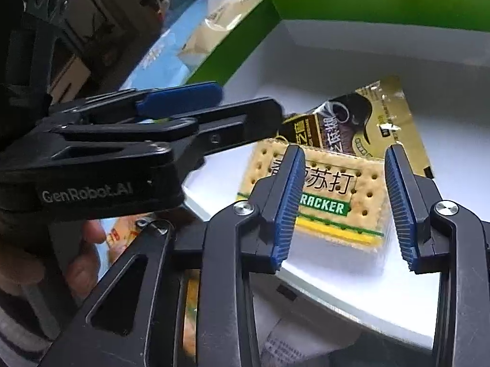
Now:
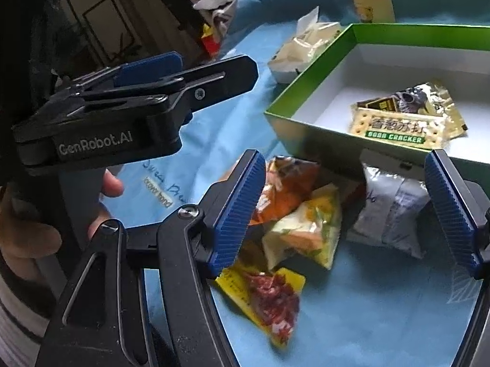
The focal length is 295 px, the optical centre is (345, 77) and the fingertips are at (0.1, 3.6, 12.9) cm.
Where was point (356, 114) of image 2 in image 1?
[255, 148]
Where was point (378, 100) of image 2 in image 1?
[294, 118]
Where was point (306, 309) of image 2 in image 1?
out of view
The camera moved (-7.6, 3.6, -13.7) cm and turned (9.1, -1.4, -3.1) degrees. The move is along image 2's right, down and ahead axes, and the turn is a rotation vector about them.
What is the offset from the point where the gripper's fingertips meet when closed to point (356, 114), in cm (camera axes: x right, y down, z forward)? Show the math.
Match in image 1: (255, 148)
Lens distortion: small
Without the rotation = (255, 148) rotated by (-9.1, 1.4, 3.1) degrees = (253, 194)
Parallax in x = 253 - 356 = -103 px
Pixels from centre = 253 - 345 = -92 px
Depth = (focal length * move right - pixels from centre * move ahead) / parallax = (295 * (-7.6) - (-92) * (-13.7)) / (-103) = (-2242 - 1260.4) / (-103) = -3502.4 / (-103) = 34.0 cm
Right of the camera = (x - centre x) * depth / focal length = (356 - 345) * 34.0 / 295 = 1.3 cm
Down from the camera = (y - centre y) * depth / focal length = (114 - 77) * 34.0 / 295 = 4.3 cm
From the fingertips = (right, down, depth) - fingertips = (1.3, 4.3, 34.0) - (0.1, 3.6, 12.9) = (1.2, 0.7, 21.1) cm
Would the fingertips close on that exact spot? no
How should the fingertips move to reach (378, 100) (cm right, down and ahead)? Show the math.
Match in image 1: (294, 118)
Lens distortion: small
Without the rotation = (294, 118) rotated by (-9.1, 1.4, 3.1) degrees = (296, 164)
Parallax in x = 296 - 378 = -82 px
Pixels from centre = 296 - 345 = -49 px
Depth = (focal length * move right - pixels from centre * move ahead) / parallax = (295 * (-7.6) - (-49) * (-13.7)) / (-82) = (-2242 - 671.3) / (-82) = -2913.3 / (-82) = 35.5 cm
Right of the camera = (x - centre x) * depth / focal length = (378 - 345) * 35.5 / 295 = 4.0 cm
Down from the camera = (y - centre y) * depth / focal length = (100 - 77) * 35.5 / 295 = 2.8 cm
From the fingertips = (right, down, depth) - fingertips = (4.0, 2.8, 35.5) - (0.1, 3.6, 12.9) = (3.9, -0.8, 22.6) cm
Would the fingertips close on that exact spot? no
